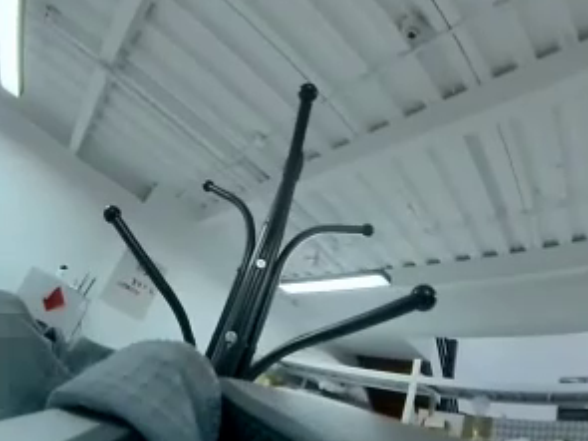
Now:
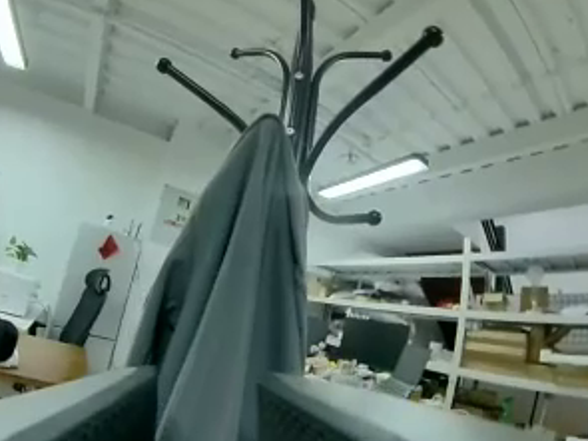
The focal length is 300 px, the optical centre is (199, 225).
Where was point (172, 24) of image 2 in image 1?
[172, 95]
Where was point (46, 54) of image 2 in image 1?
[44, 87]
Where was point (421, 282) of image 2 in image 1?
[366, 389]
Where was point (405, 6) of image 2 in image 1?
[398, 131]
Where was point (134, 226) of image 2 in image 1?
[86, 281]
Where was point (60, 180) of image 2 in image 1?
[24, 215]
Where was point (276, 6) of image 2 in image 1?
[272, 104]
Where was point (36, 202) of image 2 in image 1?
out of view
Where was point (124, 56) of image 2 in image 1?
[119, 111]
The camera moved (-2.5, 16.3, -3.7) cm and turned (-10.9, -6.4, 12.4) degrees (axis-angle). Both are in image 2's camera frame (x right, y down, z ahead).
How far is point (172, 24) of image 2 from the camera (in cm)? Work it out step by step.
Same point in image 1: (172, 95)
Lens distortion: too large to triangulate
Estimated depth ≈ 185.1 cm
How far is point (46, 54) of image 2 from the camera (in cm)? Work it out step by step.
Same point in image 1: (44, 87)
Lens distortion: too large to triangulate
Estimated depth ≈ 239.2 cm
